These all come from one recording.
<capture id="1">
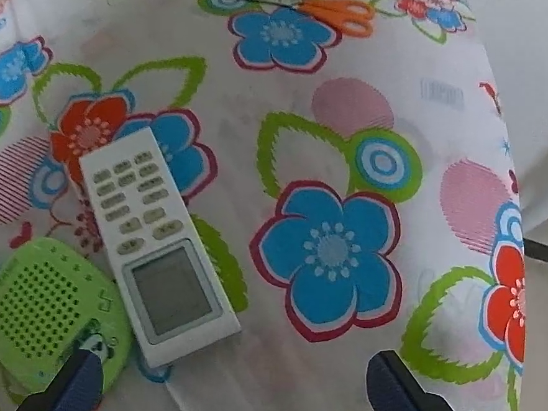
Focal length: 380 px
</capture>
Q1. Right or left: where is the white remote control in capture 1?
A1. left

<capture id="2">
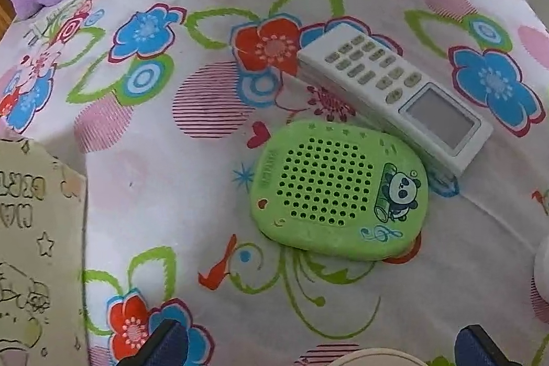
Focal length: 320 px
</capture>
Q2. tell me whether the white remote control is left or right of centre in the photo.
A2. right

